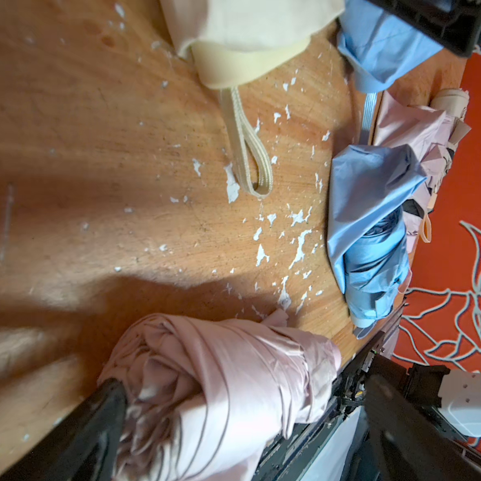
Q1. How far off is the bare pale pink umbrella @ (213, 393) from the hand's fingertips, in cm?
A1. 1.3

